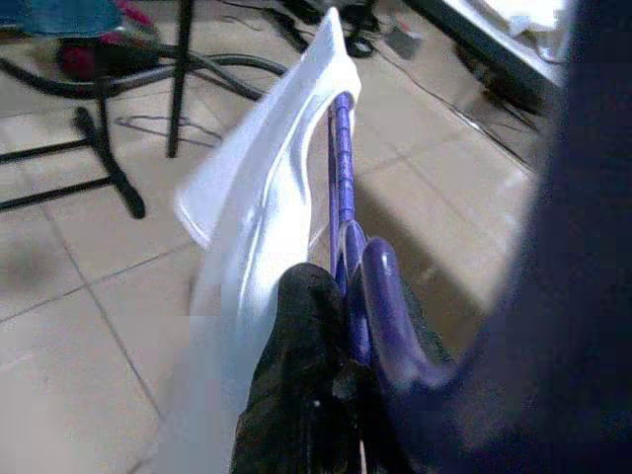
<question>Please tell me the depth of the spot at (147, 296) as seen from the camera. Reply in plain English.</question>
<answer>The camera sees the spot at (147, 296) at a depth of 85.5 cm.</answer>
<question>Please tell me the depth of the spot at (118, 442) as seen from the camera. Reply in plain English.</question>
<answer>The camera sees the spot at (118, 442) at a depth of 70.8 cm.</answer>
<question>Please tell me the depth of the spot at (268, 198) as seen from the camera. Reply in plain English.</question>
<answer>The camera sees the spot at (268, 198) at a depth of 12.5 cm.</answer>
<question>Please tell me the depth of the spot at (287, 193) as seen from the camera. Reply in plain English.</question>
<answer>The camera sees the spot at (287, 193) at a depth of 13.1 cm.</answer>
